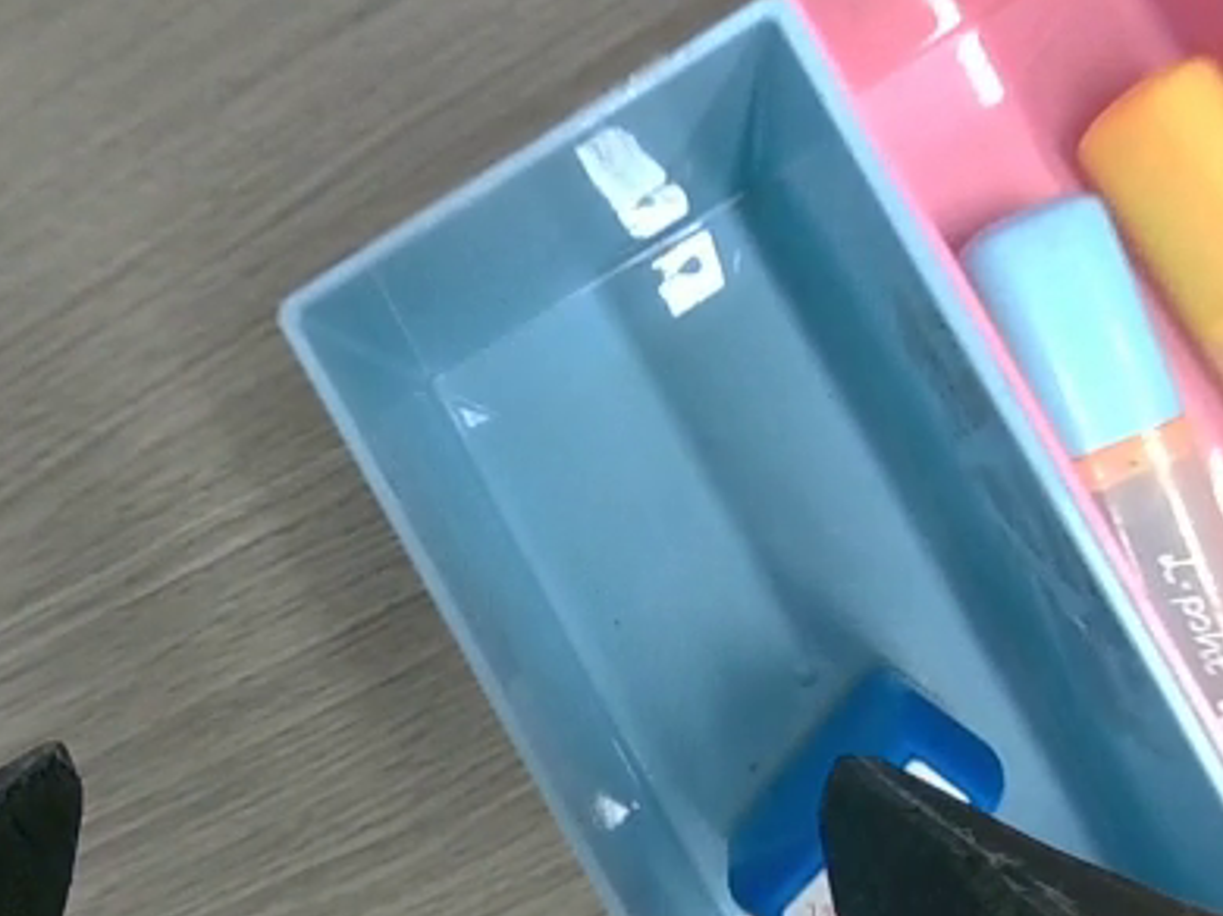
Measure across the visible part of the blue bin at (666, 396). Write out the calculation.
Physical size ≈ 7.2 cm
Edges: (572, 843), (1094, 548)
Size in the image = √((1094 - 572)² + (843 - 548)²) = 600 px
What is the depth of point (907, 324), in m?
0.164
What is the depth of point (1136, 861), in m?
0.202
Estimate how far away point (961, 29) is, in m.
0.208
